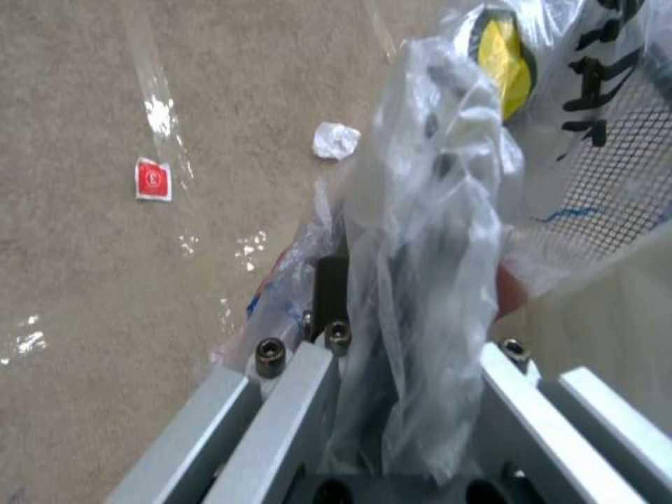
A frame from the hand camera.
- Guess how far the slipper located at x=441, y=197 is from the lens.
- The camera can't see the slipper from here.
- The surface at x=91, y=246 and the surface at x=85, y=397: distance?
- I get 0.145 m.
- Locate a red square wrapper and estimate the distance from the camera (m).
- x=152, y=180, 0.502 m
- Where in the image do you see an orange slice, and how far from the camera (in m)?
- I can't see the orange slice here.
- Is there a white tissue in view?
- Yes
